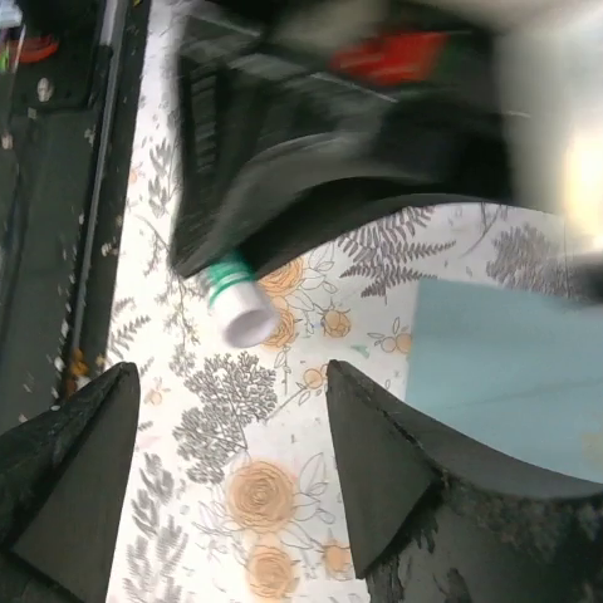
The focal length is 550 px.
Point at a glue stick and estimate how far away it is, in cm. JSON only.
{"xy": [243, 313], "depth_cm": 17.2}
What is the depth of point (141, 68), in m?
0.459
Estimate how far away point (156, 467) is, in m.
0.338
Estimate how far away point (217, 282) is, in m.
0.181
